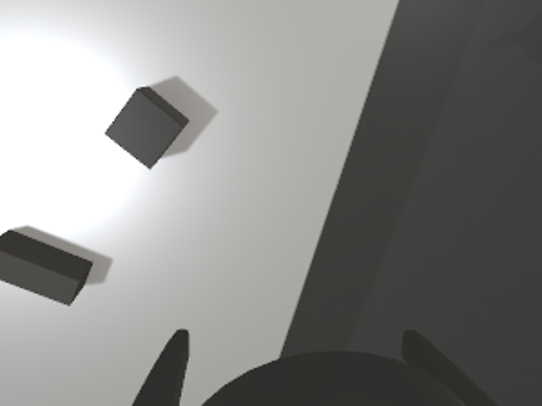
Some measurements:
Report the depth value at the block at (35, 267).
The block at (35, 267) has a depth from the camera of 36.9 centimeters.
Report the depth value at the surface at (530, 191).
The surface at (530, 191) has a depth from the camera of 128.5 centimeters.
Report the depth value at the surface at (517, 256).
The surface at (517, 256) has a depth from the camera of 134.9 centimeters.
Report the depth value at the surface at (289, 301).
The surface at (289, 301) has a depth from the camera of 45.1 centimeters.
